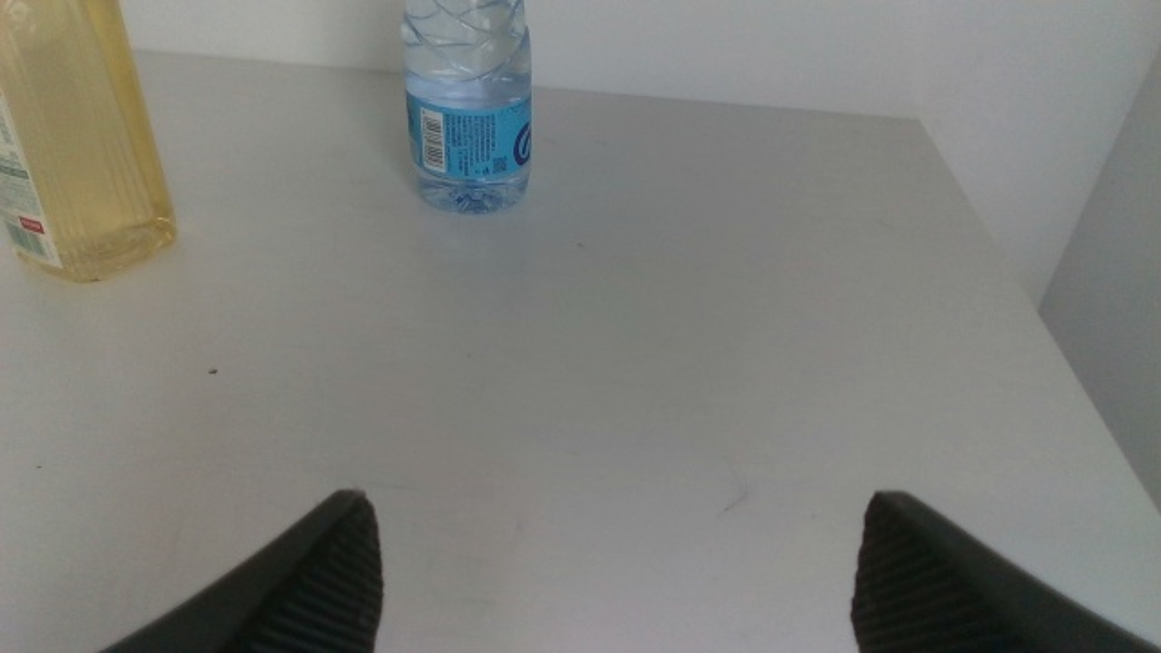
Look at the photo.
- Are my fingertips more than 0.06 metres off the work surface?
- yes
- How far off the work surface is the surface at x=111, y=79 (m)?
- 0.09 metres
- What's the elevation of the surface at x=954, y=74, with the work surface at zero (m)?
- 0.04 metres
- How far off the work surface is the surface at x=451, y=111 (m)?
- 0.06 metres
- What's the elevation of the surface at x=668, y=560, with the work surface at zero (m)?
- 0.00 metres
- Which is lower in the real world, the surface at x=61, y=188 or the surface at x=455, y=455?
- the surface at x=455, y=455
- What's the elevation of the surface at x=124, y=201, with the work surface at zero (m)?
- 0.03 metres
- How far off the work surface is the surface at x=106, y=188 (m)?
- 0.04 metres
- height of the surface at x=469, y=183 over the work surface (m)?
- 0.02 metres
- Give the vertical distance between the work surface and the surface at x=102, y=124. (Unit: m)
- 0.07 metres
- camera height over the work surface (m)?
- 0.22 metres
